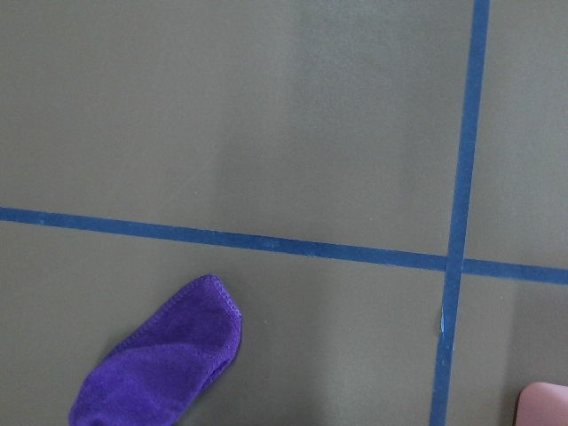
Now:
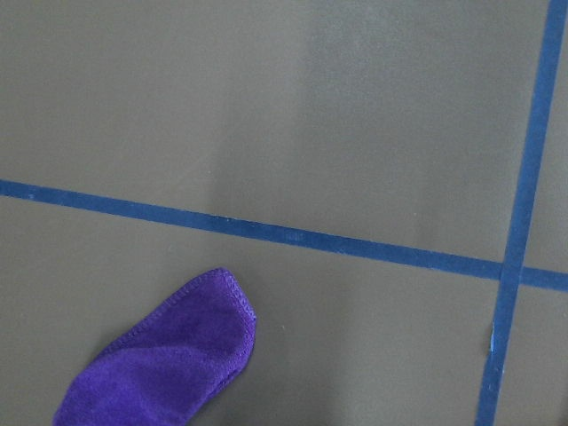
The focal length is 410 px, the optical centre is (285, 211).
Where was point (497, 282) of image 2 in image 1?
[443, 273]
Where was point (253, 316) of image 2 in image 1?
[238, 313]
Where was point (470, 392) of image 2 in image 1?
[427, 368]
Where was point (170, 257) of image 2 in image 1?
[165, 268]
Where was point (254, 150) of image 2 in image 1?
[233, 172]
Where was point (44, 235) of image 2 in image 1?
[54, 255]
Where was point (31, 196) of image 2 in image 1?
[42, 221]
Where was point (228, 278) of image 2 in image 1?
[216, 282]
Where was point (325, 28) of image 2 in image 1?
[287, 67]
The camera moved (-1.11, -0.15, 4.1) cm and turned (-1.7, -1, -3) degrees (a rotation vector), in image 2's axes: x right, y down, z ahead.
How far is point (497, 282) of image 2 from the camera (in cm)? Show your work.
Same point in image 1: (443, 273)
Lens distortion: small
Corrected for the turn = (443, 273) rotated by (1.7, 1, 3) degrees = (447, 269)
Shift in x = 447 - 497 = -50 px
Pixels from centre = 447 - 285 = 162 px
Depth = (focal length · move right - pixels from centre · move ahead) / shift = (410 · (-1.11) - 162 · 4.1) / (-50) = (-455.1 - 664.2) / (-50) = -1119.3 / (-50) = 22.4 cm
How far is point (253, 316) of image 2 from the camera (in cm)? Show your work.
Same point in image 1: (238, 313)
Lens distortion: small
Corrected for the turn = (238, 313) rotated by (1.7, 1, 3) degrees = (241, 298)
Shift in y = 298 - 316 = -18 px
Pixels from centre = 298 - 211 = 87 px
Depth = (focal length · move down - pixels from centre · move ahead) / shift = (410 · (-0.15) - 87 · 4.1) / (-18) = (-61.5 - 356.7) / (-18) = -418.2 / (-18) = 23.2 cm
